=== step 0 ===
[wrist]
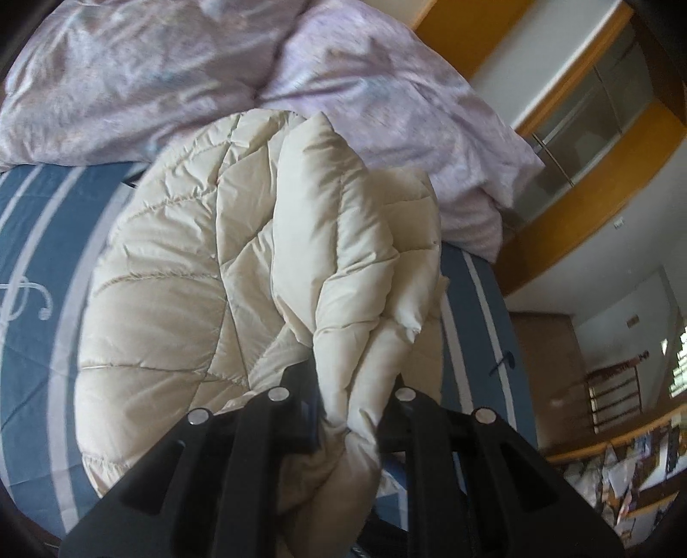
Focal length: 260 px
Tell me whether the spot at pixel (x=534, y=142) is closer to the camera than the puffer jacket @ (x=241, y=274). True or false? False
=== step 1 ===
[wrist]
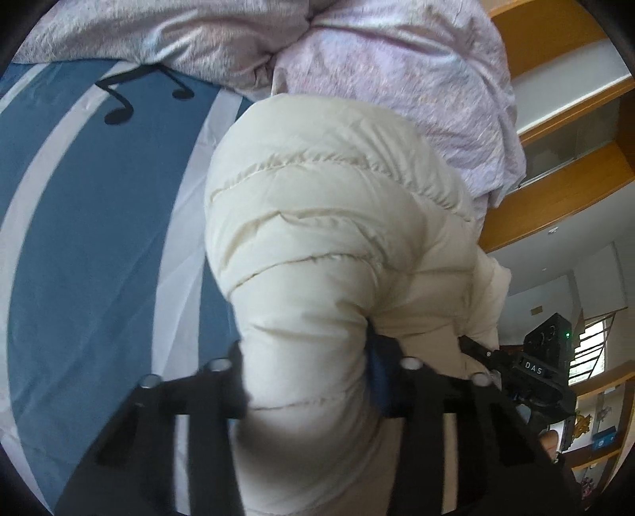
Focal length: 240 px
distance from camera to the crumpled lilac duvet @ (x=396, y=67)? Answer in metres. 0.197 meters
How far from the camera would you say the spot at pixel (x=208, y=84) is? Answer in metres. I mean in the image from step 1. 0.188 meters
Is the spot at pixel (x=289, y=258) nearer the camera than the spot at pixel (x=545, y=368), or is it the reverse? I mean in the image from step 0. The spot at pixel (x=289, y=258)
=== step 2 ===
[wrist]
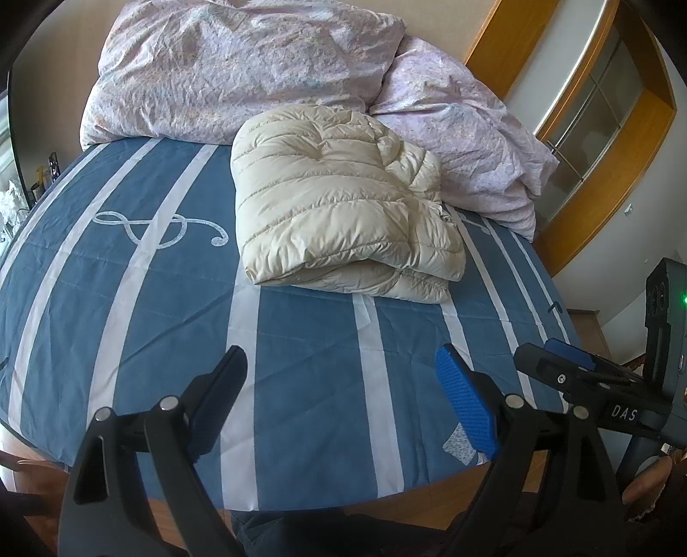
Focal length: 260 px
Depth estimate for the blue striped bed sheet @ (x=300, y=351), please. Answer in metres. 0.242 meters
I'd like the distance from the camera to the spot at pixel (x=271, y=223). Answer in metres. 0.229 meters
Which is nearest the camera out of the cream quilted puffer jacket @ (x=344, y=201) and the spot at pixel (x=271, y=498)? The spot at pixel (x=271, y=498)
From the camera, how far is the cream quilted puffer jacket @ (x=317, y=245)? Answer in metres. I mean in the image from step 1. 0.091 meters
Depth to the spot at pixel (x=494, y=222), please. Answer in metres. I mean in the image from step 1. 1.231 meters
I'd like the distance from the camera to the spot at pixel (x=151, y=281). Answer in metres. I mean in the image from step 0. 0.136 meters
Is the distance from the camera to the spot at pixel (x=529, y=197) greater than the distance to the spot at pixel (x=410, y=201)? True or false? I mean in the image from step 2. True
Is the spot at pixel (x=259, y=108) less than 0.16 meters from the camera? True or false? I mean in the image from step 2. False
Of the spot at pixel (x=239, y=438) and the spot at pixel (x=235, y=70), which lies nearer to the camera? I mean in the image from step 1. The spot at pixel (x=239, y=438)
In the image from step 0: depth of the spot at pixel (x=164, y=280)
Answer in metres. 0.140 meters
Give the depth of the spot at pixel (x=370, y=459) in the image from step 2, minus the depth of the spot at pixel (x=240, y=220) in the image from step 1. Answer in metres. 0.101 meters
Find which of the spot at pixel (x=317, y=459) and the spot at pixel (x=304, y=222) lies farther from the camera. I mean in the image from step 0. The spot at pixel (x=304, y=222)
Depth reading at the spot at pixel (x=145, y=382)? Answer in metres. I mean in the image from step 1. 0.064 meters
